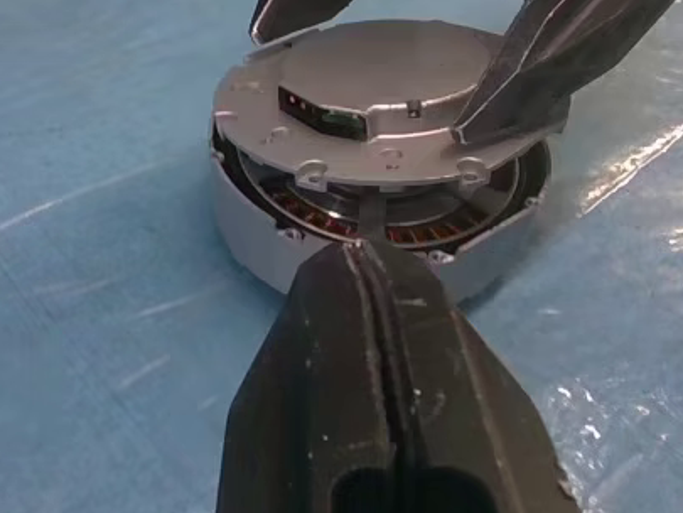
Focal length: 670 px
Prompt: How far is the tilted lid @ 371,105 to point 245,144, in mm?
Response: 32 millimetres.

Prompt: Quick one: point 102,340 nearer the lens than point 130,64? Return a boolean.
Response: True

Prompt: Camera-wise, the tilted lid @ 371,105 or point 154,120, which is closer?
Response: The tilted lid @ 371,105.

Prompt: I wonder if point 118,56 is further away from the camera than point 245,144. Return a boolean.
Response: True

Prompt: I need the actual distance from point 287,86 to point 102,340, not the on-screen one. (in mm)
Response: 81 millimetres.

